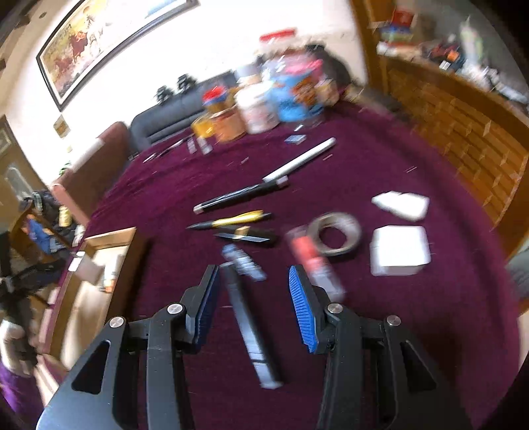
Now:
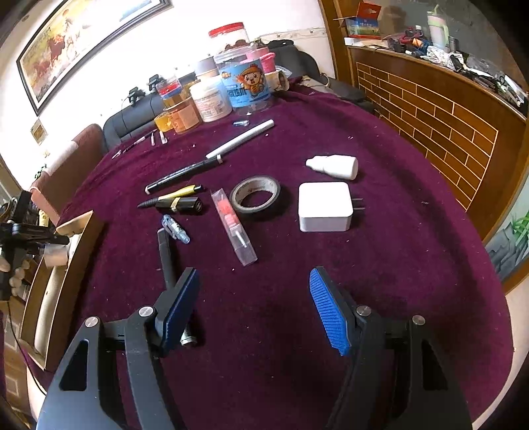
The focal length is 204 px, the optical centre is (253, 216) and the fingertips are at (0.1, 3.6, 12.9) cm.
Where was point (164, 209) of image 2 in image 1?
[229, 239]
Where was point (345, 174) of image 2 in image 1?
[412, 215]
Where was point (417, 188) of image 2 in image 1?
[473, 233]
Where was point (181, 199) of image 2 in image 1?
[249, 229]
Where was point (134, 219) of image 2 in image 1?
[185, 241]
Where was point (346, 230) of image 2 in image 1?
[417, 274]
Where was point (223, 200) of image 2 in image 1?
[304, 239]
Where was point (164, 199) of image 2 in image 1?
[224, 224]
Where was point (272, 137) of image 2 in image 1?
[334, 161]
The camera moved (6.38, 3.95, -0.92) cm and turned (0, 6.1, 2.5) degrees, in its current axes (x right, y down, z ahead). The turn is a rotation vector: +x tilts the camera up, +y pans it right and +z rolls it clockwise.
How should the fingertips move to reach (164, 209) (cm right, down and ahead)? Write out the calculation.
In image 1: (229, 239)
Lens distortion: too large to triangulate
Depth ≈ 26.7 cm
Right of the camera ≈ -12.5 cm
Down from the camera ≈ -1.0 cm
From the fingertips = (right, down, depth) - fingertips = (-12.5, -1.0, 26.7) - (0.1, 3.6, 12.9) = (-12.6, -4.6, 13.8) cm
If I closed now, would that point be between the fingertips? no
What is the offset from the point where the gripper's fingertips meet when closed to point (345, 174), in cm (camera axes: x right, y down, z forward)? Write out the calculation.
In image 1: (412, 215)
Lens distortion: too large to triangulate
Depth ≈ 20.9 cm
Right of the camera ≈ 10.3 cm
Down from the camera ≈ -4.7 cm
From the fingertips = (right, down, depth) - fingertips = (10.3, -4.7, 20.9) - (0.1, 3.6, 12.9) = (10.2, -8.3, 8.0) cm
If I closed now, would that point be between the fingertips? no
